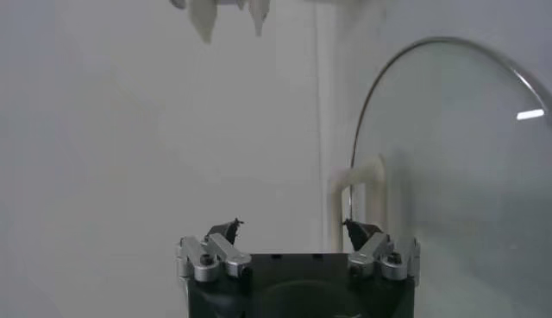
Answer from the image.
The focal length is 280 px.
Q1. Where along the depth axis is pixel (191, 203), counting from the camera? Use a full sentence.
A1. The picture puts pixel (191, 203) at a depth of 577 millimeters.

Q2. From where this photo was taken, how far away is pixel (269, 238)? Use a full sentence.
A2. The distance between the camera and pixel (269, 238) comes out to 596 millimeters.

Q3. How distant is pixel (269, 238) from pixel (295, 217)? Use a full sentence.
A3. Measured in 3D, the distance from pixel (295, 217) to pixel (269, 238) is 71 millimeters.

